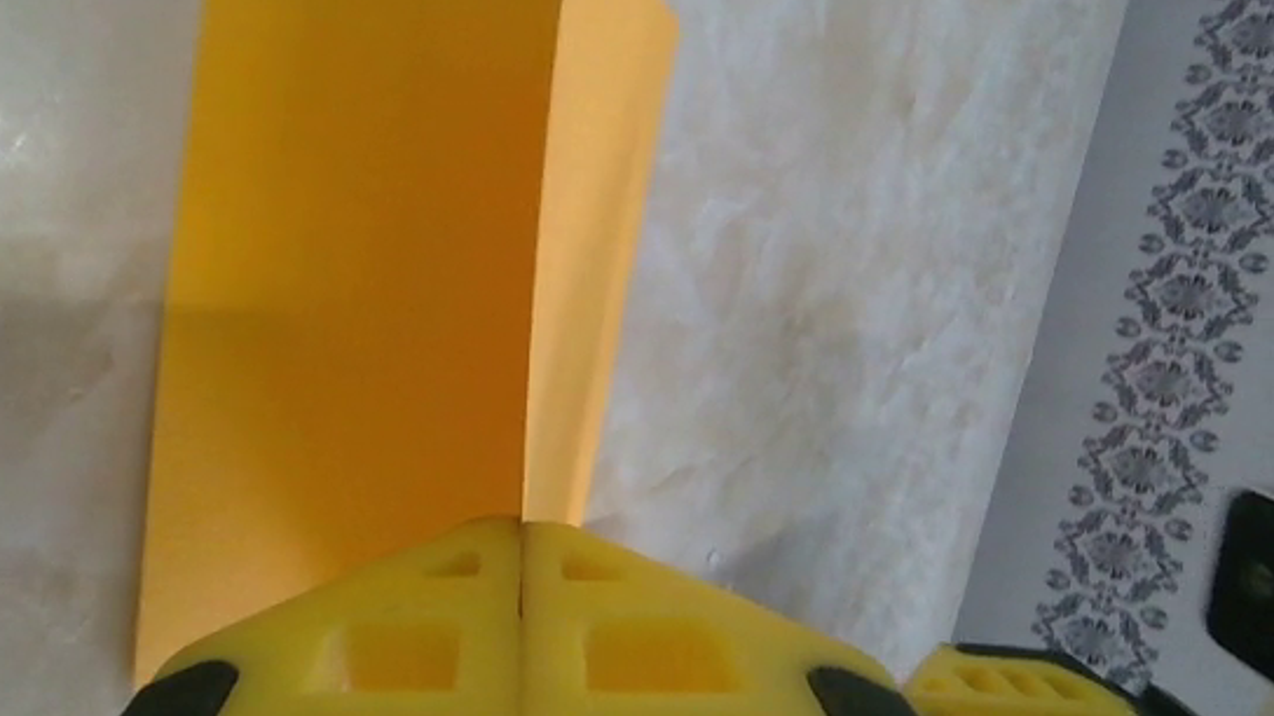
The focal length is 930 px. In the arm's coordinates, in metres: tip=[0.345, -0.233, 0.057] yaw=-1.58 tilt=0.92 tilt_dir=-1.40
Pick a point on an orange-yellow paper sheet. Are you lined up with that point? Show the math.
Orange-yellow paper sheet: at (359, 401)
Spot straight below the gripper: (261, 434)
Error right in the image: about 0.017 m
Error up in the image: about -0.002 m
Image right, in the arm's axes = (cos(yaw), sin(yaw)) = (cos(-1.58), sin(-1.58)) = (-0.009, -1.000)
Image up, in the arm's axes = (-sin(yaw), cos(yaw)) = (1.000, -0.009)
Move = error right * image right + error up * image up = 0.017 * (-0.009, -1.000) + (-0.002) * (1.000, -0.009) = (-0.002, -0.017) m
Target = tip + move = (0.345, -0.233) + (-0.002, -0.017) = (0.343, -0.250) m
Length of the move = sqrt((-0.002)^2 + (-0.017)^2) = 0.017 m
Lined up (within 0.02 m)? 0.017 < 0.02, so yes
